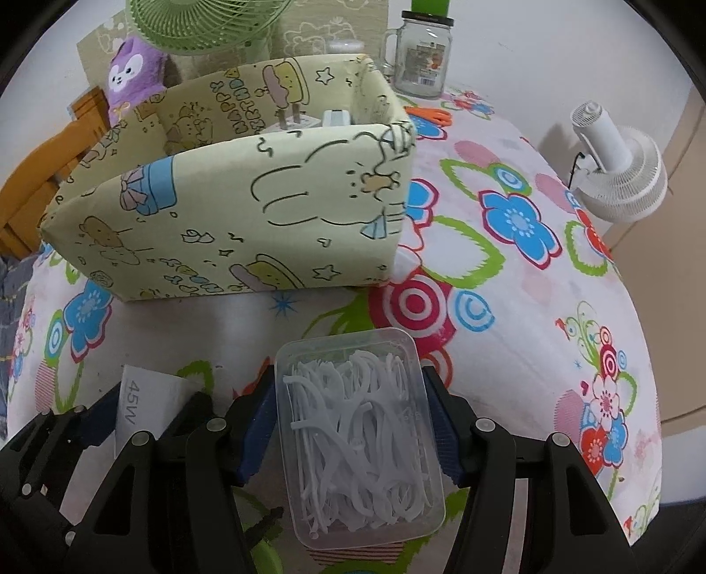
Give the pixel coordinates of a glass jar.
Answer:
(422, 54)

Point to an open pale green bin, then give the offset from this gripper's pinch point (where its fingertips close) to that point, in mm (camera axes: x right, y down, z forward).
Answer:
(246,220), offset (-41, -67, -35)

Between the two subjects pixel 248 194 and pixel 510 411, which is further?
pixel 510 411

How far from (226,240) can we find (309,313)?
0.064 m

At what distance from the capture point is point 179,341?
14.1 centimetres

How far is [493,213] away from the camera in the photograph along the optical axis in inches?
7.48

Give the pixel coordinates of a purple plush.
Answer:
(133, 71)

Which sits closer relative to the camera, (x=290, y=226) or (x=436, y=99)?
(x=290, y=226)

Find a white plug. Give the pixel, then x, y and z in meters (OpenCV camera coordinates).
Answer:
(290, 121), at (-0.043, -0.127, 0.157)

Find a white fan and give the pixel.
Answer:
(617, 172)

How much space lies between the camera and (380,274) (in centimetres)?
13.9

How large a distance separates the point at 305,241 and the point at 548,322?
160 millimetres

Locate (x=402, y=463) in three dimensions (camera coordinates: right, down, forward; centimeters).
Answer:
(2.0, 6.4, 9.3)

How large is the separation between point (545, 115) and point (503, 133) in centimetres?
38.6

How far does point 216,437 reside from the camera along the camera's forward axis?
0.216 ft

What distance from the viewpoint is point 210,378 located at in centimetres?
13.2

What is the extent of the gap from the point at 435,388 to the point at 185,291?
5.63 inches

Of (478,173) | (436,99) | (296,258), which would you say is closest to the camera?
(296,258)

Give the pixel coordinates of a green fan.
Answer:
[203,27]

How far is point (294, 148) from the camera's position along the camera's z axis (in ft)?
0.235

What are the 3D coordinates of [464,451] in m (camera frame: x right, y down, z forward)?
(0.033, 0.043, 0.065)

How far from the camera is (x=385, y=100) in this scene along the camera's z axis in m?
0.088

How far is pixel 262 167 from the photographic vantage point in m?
0.075
